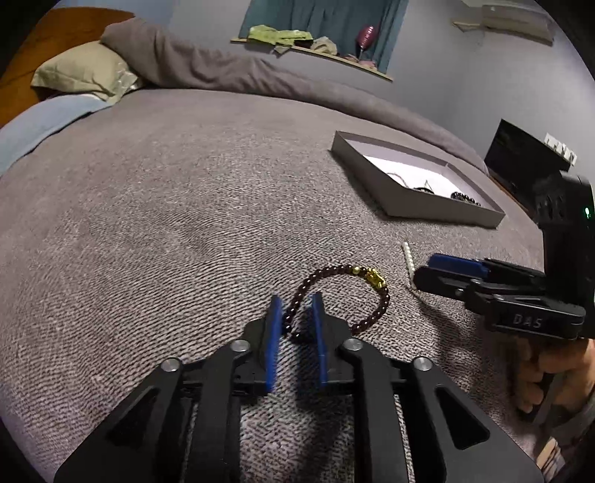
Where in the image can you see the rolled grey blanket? x=231, y=71
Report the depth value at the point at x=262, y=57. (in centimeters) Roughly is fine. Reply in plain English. The point at x=262, y=57 lies at roughly 156 centimetres from the camera.
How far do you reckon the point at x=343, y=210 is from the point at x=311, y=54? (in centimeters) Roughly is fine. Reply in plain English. From the point at x=343, y=210 to the point at x=311, y=54 it is 226 centimetres.
